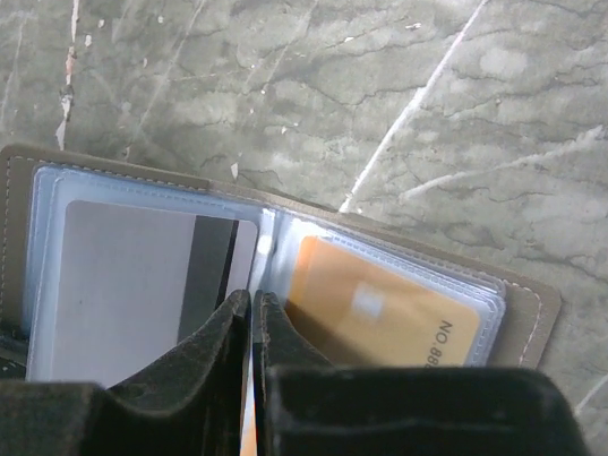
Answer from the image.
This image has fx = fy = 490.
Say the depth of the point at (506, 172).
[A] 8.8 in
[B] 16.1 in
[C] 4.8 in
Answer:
C
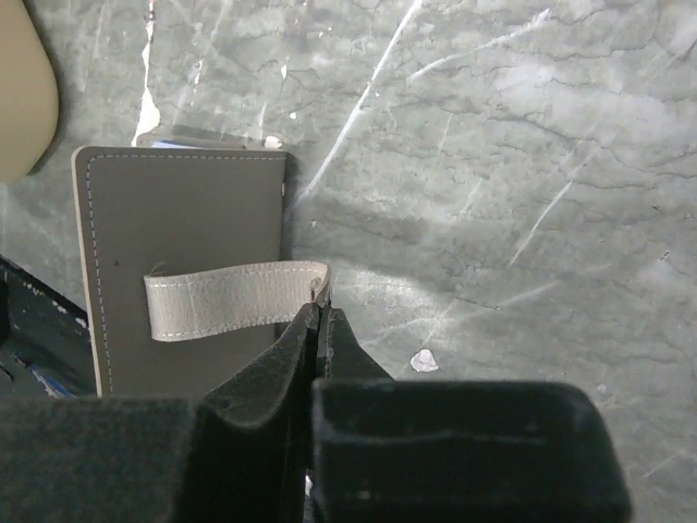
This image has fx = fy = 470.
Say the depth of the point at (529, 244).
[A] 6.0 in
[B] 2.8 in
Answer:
A
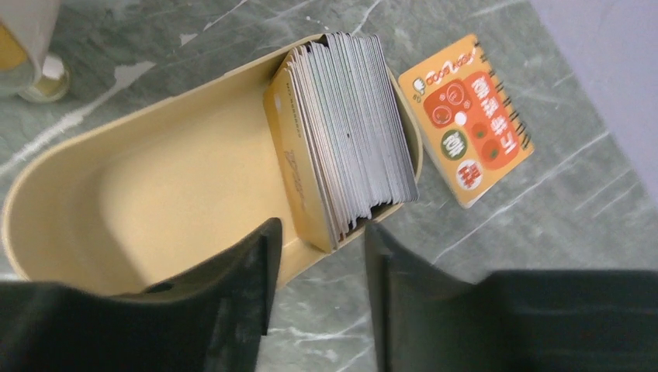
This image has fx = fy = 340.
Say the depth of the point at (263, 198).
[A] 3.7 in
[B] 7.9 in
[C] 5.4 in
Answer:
B
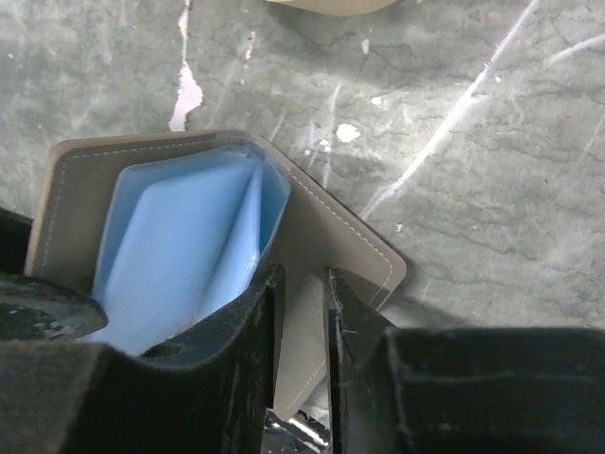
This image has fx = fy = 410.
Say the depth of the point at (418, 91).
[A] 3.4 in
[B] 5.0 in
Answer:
B
